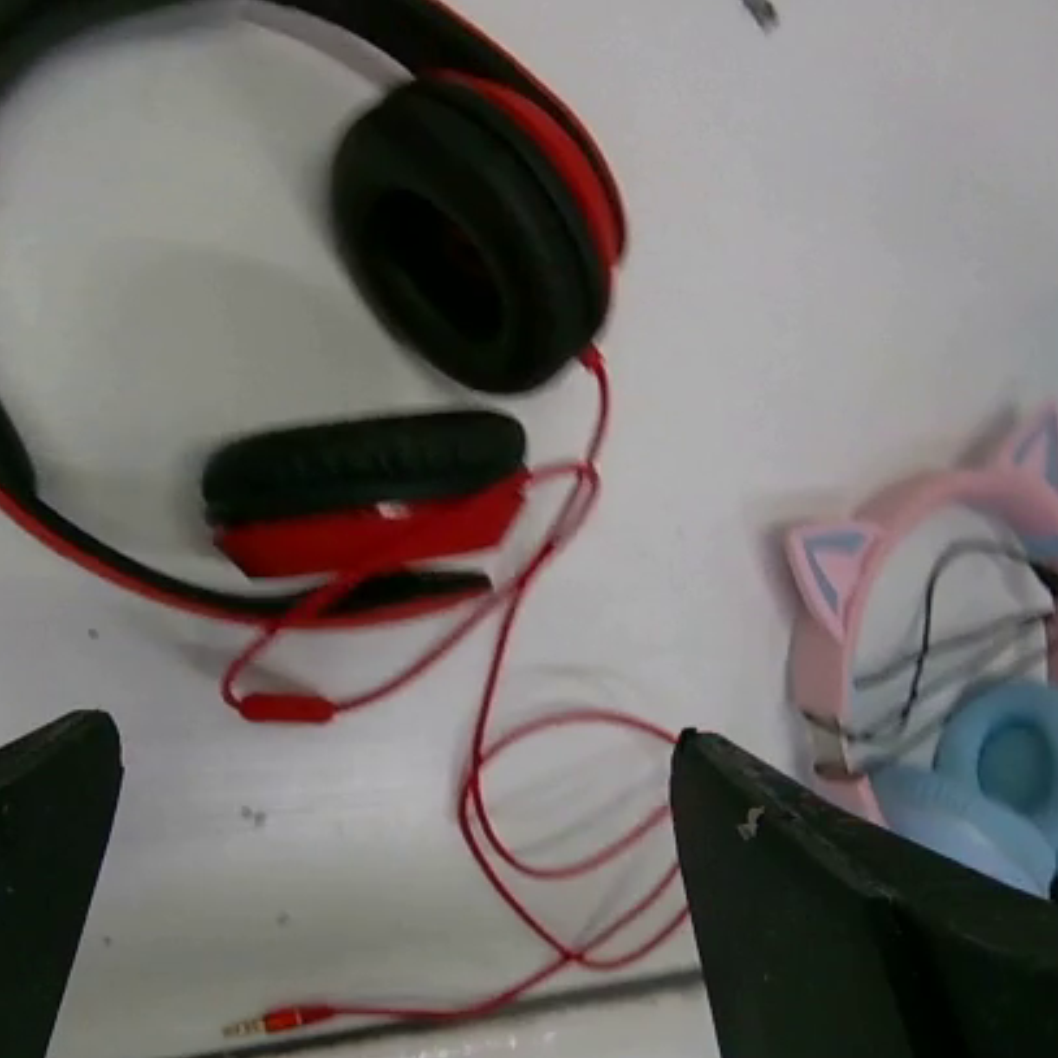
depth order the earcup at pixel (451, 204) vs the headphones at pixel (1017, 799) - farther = The headphones
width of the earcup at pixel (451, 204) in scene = 8.0 centimetres
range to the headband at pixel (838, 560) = 41.1 centimetres
